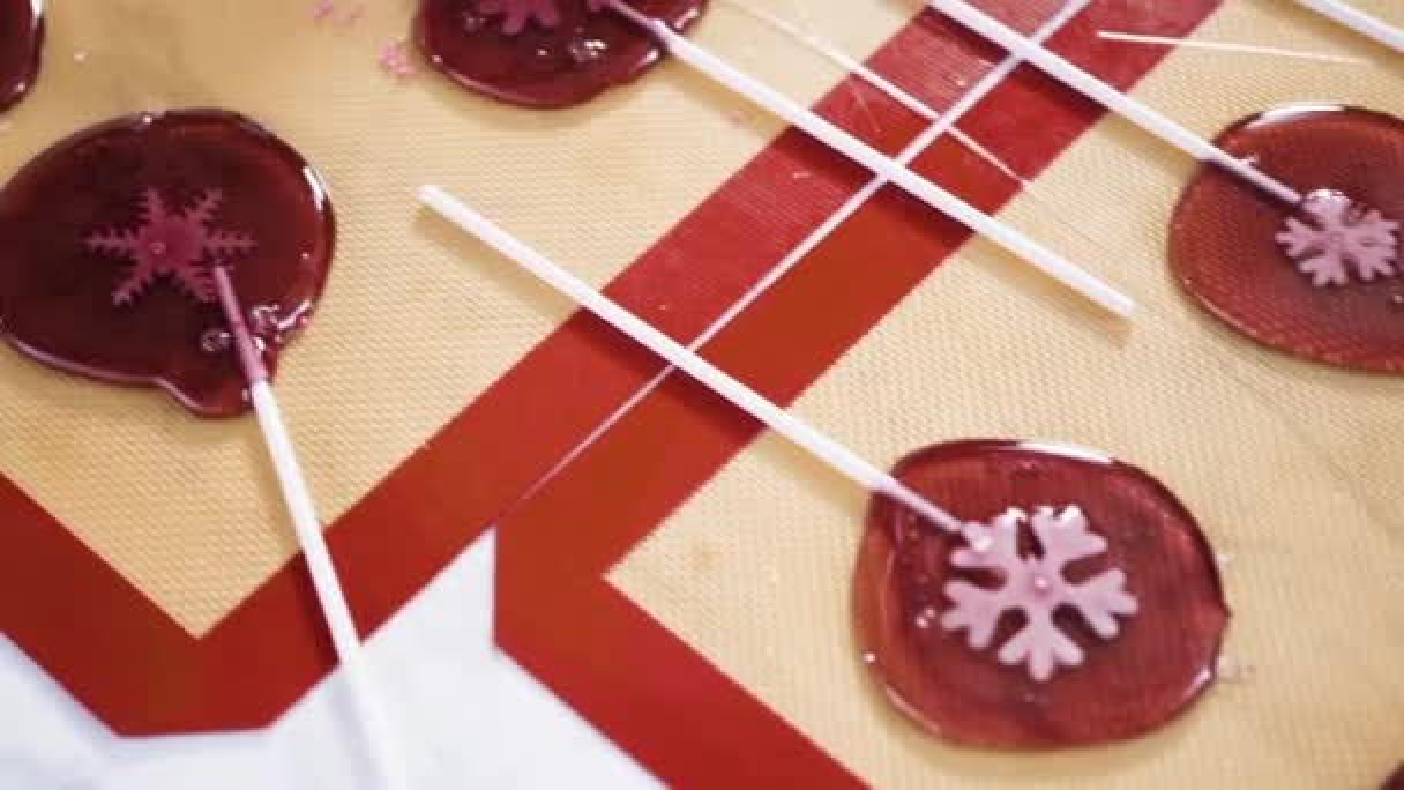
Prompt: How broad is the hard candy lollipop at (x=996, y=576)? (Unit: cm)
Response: 4.6cm

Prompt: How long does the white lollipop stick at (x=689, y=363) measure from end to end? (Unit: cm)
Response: 10.2cm

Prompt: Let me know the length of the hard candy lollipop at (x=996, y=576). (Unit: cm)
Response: 13.9cm

